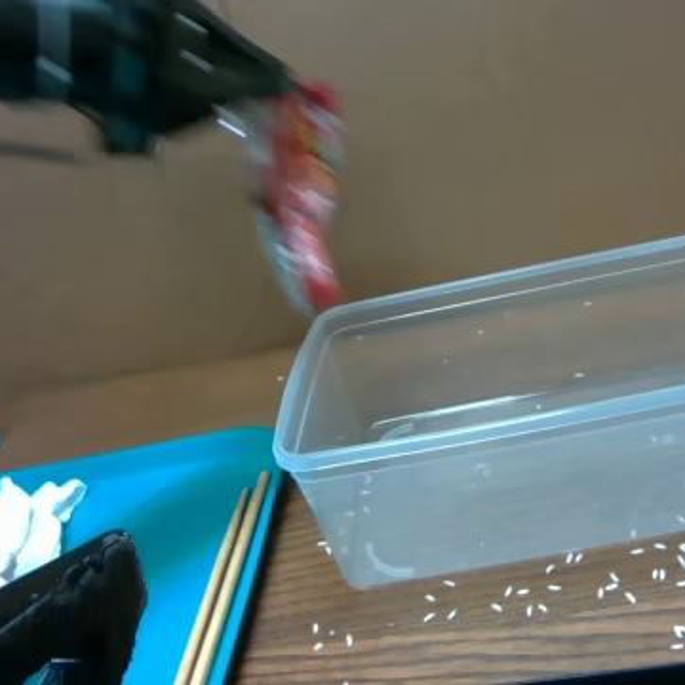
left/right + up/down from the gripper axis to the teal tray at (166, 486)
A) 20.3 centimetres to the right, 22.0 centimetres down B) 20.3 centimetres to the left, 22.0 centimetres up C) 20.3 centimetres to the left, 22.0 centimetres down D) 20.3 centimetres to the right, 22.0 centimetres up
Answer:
C) 20.3 centimetres to the left, 22.0 centimetres down
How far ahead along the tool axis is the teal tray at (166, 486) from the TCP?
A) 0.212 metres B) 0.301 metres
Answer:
B) 0.301 metres
